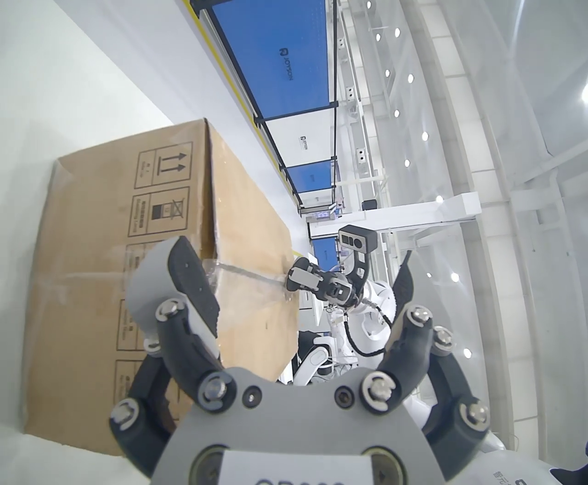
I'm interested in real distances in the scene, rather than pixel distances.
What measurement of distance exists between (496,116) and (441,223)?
2.358m

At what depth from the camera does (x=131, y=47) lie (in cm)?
100.0

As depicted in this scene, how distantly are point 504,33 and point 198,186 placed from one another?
6.145 meters

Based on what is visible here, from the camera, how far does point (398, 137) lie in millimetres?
6244

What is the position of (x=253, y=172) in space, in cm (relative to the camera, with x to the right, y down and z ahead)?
(-55.7, -87.2, 268.5)

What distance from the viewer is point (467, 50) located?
417.2 centimetres

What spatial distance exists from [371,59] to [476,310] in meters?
6.982

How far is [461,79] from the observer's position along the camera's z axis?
14.569ft

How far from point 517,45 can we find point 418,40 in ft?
7.790

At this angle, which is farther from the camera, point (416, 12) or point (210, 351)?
point (416, 12)

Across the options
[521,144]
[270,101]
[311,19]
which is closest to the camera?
[311,19]

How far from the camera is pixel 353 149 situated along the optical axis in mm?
5910

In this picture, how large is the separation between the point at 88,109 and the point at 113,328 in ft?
0.823

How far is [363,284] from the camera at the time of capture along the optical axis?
408 mm

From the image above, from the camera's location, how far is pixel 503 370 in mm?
4259

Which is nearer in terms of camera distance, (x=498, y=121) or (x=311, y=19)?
(x=311, y=19)

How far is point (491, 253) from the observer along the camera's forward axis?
14.181 ft

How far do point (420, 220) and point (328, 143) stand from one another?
3127mm

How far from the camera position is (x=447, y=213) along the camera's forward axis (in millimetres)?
4771

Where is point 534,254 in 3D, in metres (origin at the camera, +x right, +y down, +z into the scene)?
(4.560, 0.233, 3.925)

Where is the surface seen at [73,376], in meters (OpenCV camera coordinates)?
(-0.153, 0.091, 0.136)

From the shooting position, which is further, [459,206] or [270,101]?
[459,206]

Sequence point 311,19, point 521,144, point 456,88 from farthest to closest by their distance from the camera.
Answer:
point 456,88 → point 521,144 → point 311,19
